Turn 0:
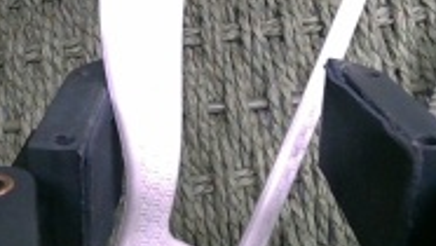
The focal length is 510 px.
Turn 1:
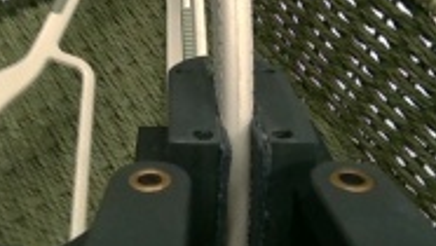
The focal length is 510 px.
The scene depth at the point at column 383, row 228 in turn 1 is 6.6 cm.
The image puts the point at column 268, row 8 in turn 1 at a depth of 29.6 cm.
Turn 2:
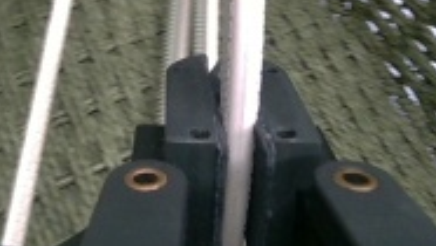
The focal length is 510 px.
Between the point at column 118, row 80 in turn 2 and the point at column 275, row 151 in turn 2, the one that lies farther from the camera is the point at column 118, row 80 in turn 2.
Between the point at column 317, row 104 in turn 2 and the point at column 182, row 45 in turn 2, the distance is 6.5 cm.
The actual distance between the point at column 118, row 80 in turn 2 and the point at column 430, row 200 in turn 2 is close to 13.8 cm.
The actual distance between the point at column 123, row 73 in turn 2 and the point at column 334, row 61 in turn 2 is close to 9.6 cm.
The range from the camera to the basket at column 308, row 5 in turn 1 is 26.5 cm.
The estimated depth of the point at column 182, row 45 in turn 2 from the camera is 22.3 cm.
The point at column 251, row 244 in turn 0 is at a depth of 15.3 cm.
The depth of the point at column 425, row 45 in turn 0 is 17.4 cm.
